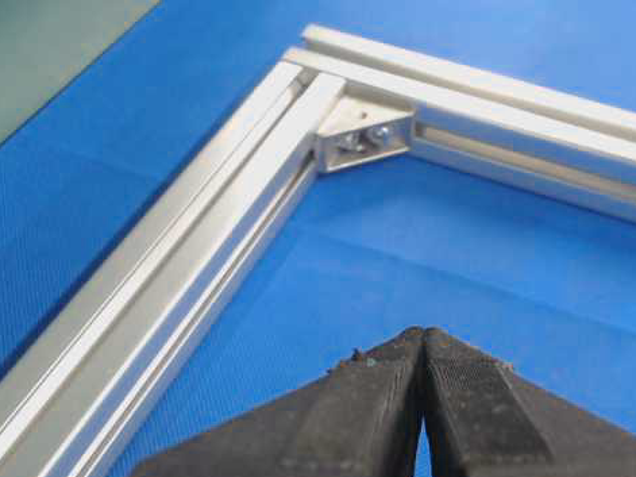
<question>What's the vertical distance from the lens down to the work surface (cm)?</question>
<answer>22.3 centimetres.</answer>
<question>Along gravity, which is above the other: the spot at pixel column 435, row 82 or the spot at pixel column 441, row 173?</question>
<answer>The spot at pixel column 435, row 82.</answer>
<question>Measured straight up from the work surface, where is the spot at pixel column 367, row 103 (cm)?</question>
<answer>2.2 centimetres.</answer>
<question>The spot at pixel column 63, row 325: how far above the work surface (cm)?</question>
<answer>2.3 centimetres.</answer>
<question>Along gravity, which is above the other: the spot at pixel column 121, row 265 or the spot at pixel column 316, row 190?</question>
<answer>The spot at pixel column 121, row 265.</answer>
